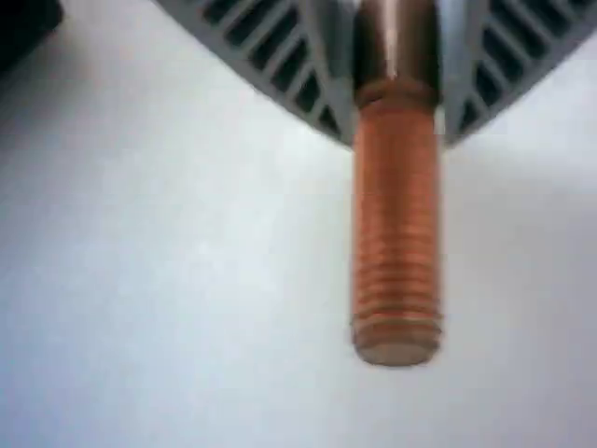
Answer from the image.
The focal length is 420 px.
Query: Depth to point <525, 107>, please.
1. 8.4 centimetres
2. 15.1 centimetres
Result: 2
